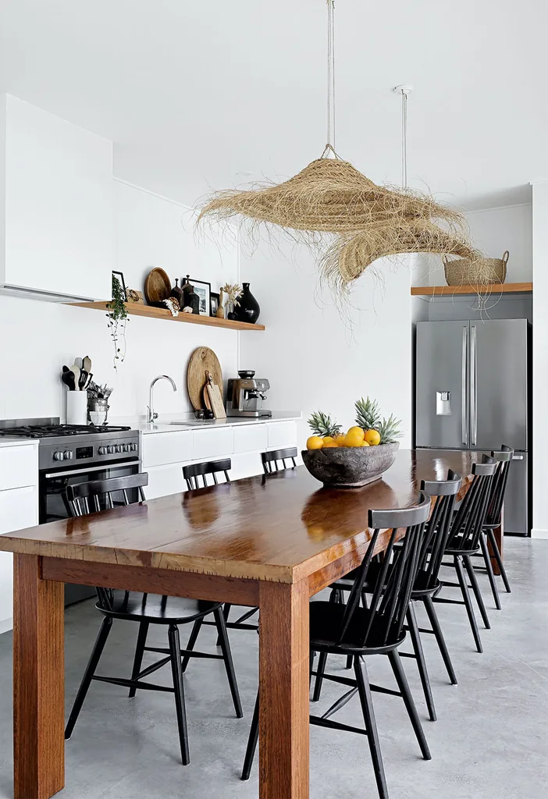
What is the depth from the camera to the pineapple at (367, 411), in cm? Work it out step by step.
Edges: (366, 396), (366, 430)
Physical size across the line of sight ≈ 15.8 cm
Size in the image = 430 - 396 = 34 px
Focal length ≈ 700 px
Depth = focal length * physical size / size in the image = 700 * 15.8 / 34 = 325.3 cm
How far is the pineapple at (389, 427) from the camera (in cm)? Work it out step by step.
Edges: (390, 414), (390, 443)
Physical size across the line of sight ≈ 13.2 cm
Size in the image = 443 - 414 = 29 px
Depth = focal length * physical size / size in the image = 700 * 13.2 / 29 = 318.6 cm
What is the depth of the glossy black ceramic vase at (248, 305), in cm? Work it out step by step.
Edges: (247, 282), (247, 323)
Physical size across the line of sight ≈ 37.8 cm
Size in the image = 323 - 282 = 41 px
Depth = focal length * physical size / size in the image = 700 * 37.8 / 41 = 645.4 cm
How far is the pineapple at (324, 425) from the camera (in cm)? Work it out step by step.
Edges: (308, 426), (340, 426)
Physical size across the line of sight ≈ 14.6 cm
Size in the image = 340 - 308 = 32 px
Depth = focal length * physical size / size in the image = 700 * 14.6 / 32 = 319.4 cm
